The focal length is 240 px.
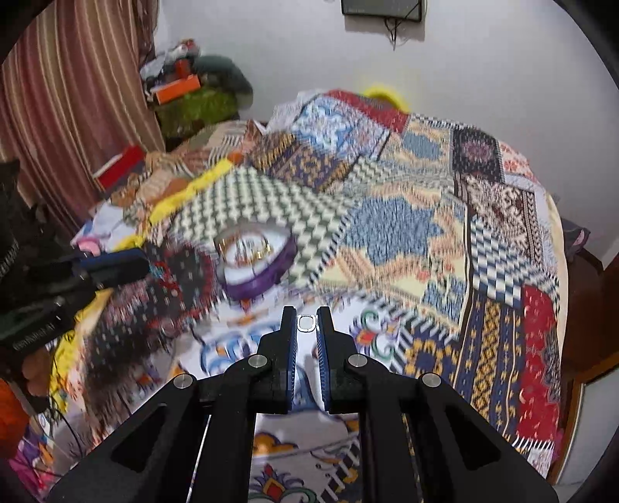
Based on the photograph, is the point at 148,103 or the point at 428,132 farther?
the point at 148,103

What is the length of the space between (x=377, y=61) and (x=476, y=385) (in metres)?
1.363

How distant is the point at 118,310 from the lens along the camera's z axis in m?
0.249

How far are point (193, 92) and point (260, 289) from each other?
4.803ft

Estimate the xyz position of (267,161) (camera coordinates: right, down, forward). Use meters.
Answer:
(-0.065, -0.180, 0.429)

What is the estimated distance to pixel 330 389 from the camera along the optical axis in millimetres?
68

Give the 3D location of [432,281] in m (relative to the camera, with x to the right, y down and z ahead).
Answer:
(0.128, 0.025, 0.209)

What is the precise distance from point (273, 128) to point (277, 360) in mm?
575

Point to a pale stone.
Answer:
(307,323)

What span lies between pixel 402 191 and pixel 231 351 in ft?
1.049

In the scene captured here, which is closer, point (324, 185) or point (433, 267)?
point (433, 267)

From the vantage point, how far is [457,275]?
0.217 metres

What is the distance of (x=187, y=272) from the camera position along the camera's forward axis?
284 millimetres

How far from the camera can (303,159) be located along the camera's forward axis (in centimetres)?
45.2

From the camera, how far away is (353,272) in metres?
0.253

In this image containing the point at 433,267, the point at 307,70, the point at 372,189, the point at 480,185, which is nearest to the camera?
the point at 433,267

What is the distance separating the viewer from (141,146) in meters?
1.322

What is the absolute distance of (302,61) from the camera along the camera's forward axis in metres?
1.052
